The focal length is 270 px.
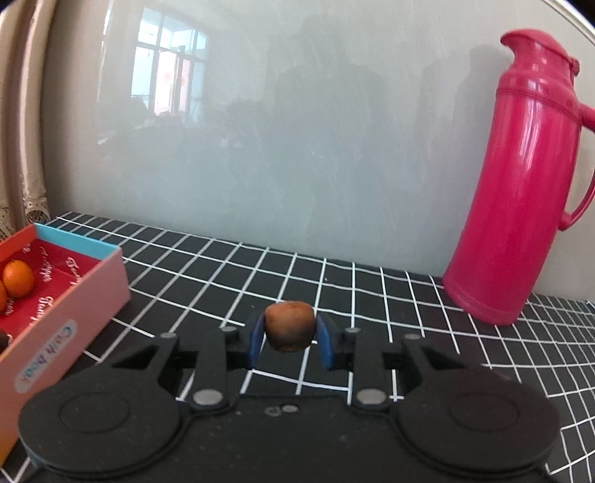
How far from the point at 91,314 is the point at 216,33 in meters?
0.376

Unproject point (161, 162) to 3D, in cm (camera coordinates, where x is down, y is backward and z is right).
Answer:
(-14.0, -38.0, -20.0)

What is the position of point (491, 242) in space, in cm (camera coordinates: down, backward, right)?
(-1.2, -26.0, 23.3)

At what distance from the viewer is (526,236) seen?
8.98 inches

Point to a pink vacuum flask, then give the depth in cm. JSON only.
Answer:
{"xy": [521, 178], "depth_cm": 21.6}

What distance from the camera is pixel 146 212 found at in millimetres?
421

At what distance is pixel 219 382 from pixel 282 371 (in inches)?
6.00

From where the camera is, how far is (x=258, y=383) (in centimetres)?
18.7

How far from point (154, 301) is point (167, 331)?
0.046m

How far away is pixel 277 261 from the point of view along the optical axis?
346 millimetres

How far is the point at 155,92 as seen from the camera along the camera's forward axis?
33.3 cm

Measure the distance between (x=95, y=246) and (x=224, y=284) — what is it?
143 millimetres

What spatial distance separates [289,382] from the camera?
7.57 inches

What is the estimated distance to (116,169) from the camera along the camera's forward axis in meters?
0.397

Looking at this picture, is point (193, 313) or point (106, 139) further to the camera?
point (106, 139)

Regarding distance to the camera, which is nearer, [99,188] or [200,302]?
[200,302]

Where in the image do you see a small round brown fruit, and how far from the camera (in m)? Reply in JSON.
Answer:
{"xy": [289, 325], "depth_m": 0.116}

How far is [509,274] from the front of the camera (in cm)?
25.0

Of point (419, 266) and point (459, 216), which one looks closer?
point (459, 216)
